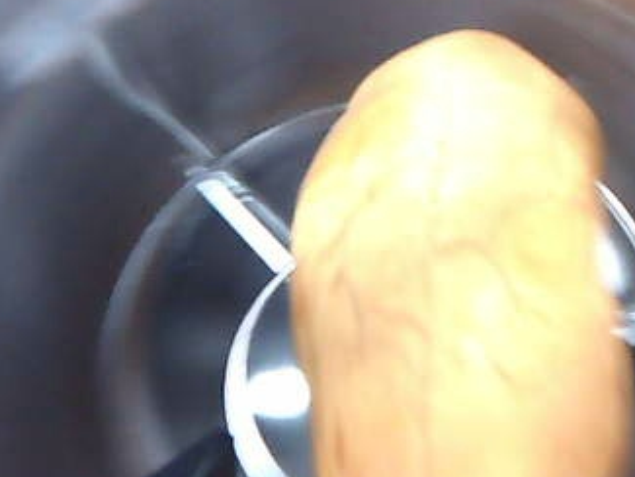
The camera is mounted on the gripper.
**Please give the three-axis offset from the jaws to the potato at pixel 464,358.**
Right 0.2 cm, up 2.4 cm, back 1.5 cm

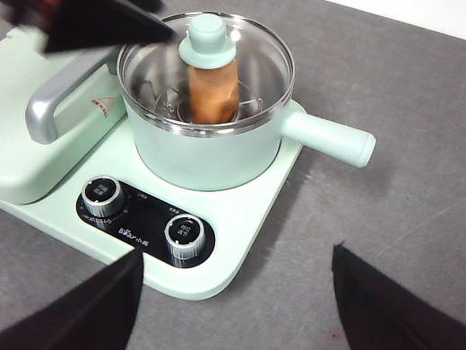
**Please give the three-axis offset from the jaws to the lid at pixel 151,70.**
Left 8.3 cm, up 1.4 cm, forward 29.1 cm

